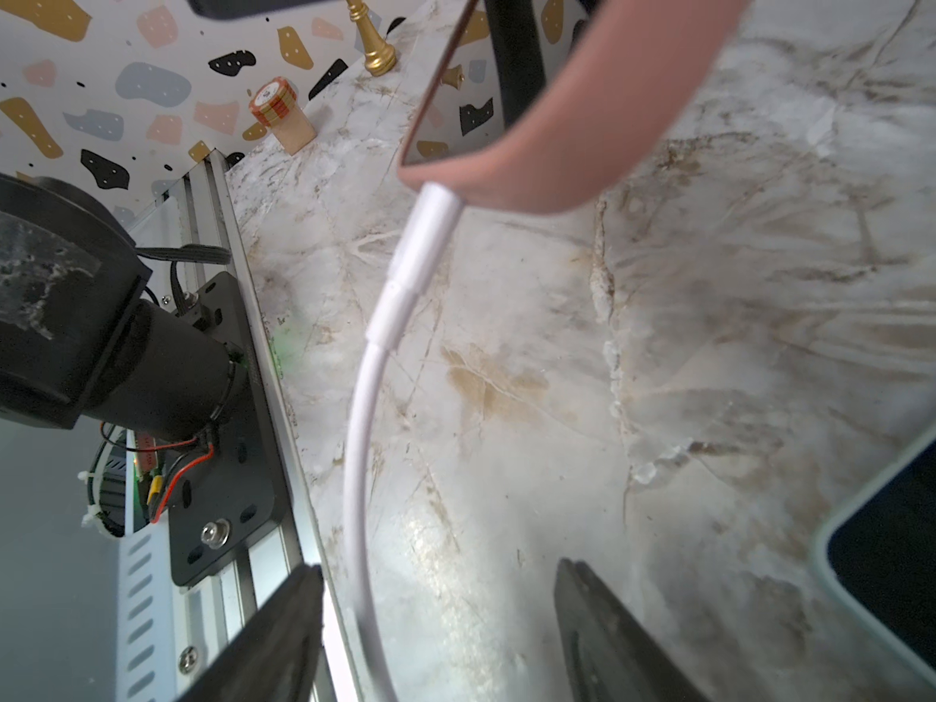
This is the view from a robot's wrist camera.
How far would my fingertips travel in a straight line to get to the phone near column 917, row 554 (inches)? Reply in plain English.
Straight-line range from the fingertips to the phone near column 917, row 554: 5.0 inches.
